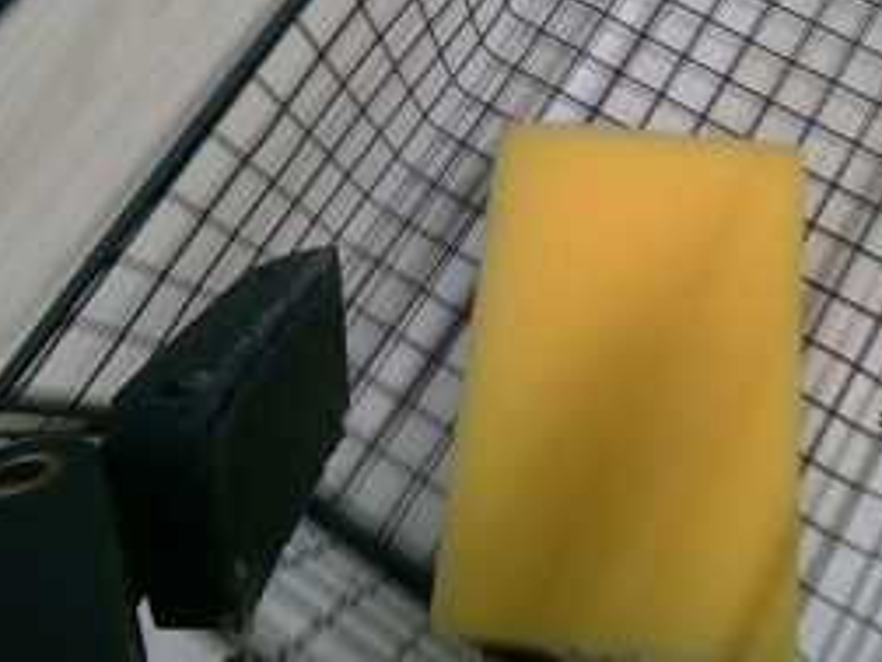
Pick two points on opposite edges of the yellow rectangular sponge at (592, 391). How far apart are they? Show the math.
Physical size ≈ 6.9 cm
Endpoints: (463, 380), (801, 410)
Apparent size = √((801 - 463)² + (410 - 380)²) = 339 px
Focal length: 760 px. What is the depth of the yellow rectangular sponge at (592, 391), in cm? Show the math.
Distance from the camera = focal length × physical size / apparent size = 760 × 6.9 / 339 = 15.5 cm
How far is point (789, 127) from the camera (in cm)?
20.2
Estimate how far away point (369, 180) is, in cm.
20.4
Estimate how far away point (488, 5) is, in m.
0.217
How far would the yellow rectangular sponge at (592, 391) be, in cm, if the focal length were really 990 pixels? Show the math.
Distance from the camera = focal length × physical size / apparent size = 990 × 6.9 / 339 = 20.2 cm
